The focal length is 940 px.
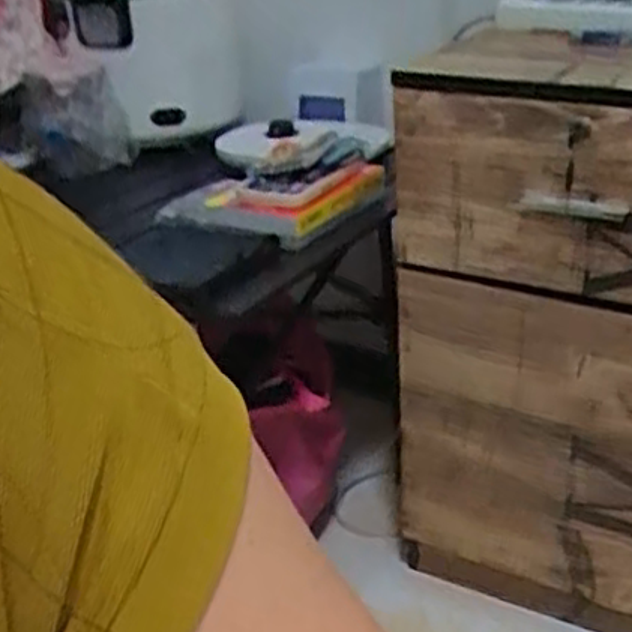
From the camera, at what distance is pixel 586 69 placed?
887mm

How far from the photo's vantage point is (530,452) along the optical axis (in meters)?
1.052

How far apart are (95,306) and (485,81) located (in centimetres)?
72.0

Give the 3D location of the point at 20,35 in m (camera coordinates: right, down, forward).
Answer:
(-0.401, -0.380, 1.330)

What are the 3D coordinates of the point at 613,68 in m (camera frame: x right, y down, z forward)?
(0.287, -0.238, 0.912)

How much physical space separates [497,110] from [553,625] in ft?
2.126

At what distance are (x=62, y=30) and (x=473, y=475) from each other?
80.9 cm

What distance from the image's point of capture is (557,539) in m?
1.071

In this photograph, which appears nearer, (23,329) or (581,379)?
(23,329)

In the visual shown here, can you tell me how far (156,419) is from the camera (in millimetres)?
225

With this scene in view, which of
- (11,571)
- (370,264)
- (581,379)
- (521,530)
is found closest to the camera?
(11,571)

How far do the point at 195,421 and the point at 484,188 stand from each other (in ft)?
2.462

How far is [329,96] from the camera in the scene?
1.399 metres

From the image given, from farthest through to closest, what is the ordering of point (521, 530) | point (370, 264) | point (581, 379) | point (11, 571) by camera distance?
point (370, 264) → point (521, 530) → point (581, 379) → point (11, 571)

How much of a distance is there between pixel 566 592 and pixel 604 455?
199 mm

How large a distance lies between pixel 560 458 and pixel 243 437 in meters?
0.846

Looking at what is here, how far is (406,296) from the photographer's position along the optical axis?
1042mm

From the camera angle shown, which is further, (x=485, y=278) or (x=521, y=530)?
(x=521, y=530)

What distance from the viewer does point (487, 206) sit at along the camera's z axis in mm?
949

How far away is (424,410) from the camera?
3.699 ft

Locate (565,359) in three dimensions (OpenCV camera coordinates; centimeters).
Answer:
(26.3, 4.6, 98.0)

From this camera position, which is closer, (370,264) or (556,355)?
(556,355)

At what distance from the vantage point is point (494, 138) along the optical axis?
36.12 inches
